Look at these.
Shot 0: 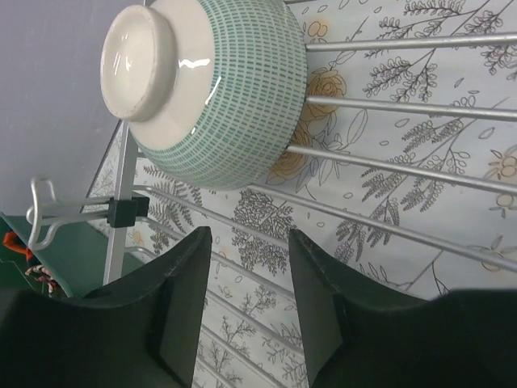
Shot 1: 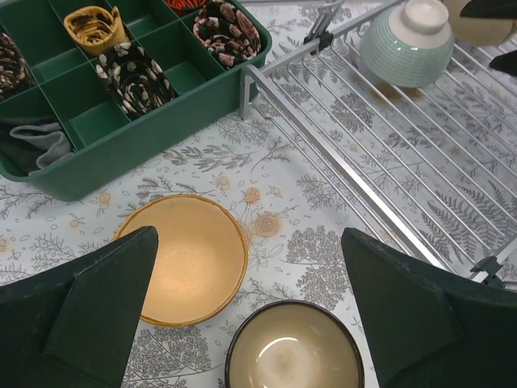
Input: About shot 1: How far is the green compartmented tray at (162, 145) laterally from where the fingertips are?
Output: 10.5 cm to the left
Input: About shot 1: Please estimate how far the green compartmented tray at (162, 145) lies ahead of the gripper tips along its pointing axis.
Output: approx. 20.1 cm
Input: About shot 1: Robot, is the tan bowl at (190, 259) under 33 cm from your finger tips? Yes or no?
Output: yes
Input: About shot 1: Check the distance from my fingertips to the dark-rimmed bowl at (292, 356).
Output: approx. 21.1 cm
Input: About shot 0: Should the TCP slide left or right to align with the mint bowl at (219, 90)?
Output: left
